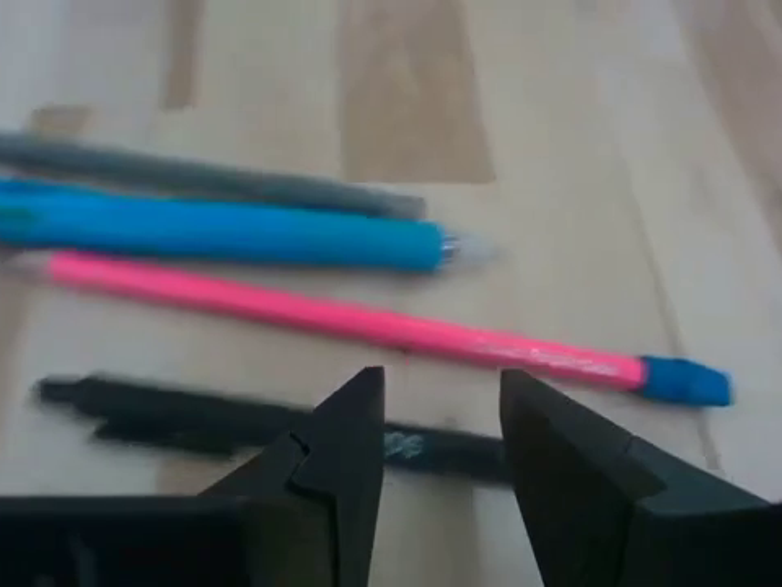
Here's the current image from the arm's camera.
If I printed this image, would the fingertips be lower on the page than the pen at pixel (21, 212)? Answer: Yes.
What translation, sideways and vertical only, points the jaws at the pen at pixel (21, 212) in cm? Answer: 9.7 centimeters to the left / 3.1 centimeters up.
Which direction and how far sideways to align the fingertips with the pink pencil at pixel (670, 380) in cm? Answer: 5.8 centimeters to the right.
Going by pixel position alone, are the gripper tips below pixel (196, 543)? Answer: No.
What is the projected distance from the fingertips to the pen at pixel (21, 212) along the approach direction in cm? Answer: 2.5 centimeters.
